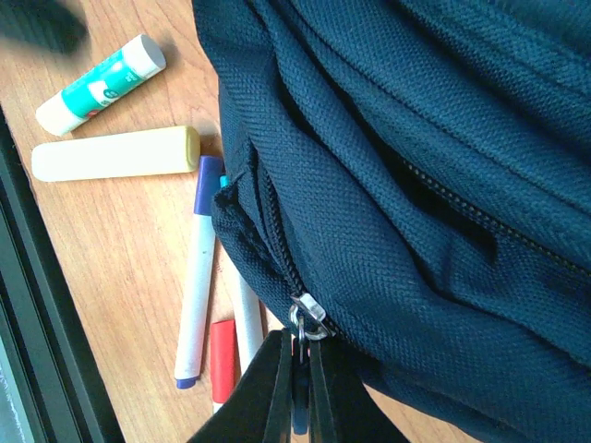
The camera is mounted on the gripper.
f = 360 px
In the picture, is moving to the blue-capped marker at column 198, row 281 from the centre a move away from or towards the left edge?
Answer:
towards
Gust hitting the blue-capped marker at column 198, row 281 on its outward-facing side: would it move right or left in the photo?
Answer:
right
